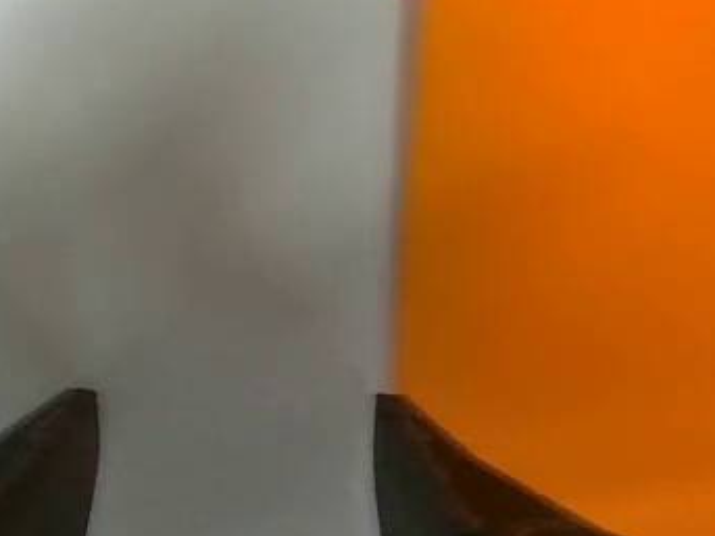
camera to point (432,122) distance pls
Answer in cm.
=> 14.2
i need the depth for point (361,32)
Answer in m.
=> 0.145
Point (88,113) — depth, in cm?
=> 13.0
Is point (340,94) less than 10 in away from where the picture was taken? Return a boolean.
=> true
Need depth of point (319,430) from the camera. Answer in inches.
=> 6.7
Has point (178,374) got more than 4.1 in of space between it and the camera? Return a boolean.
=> true
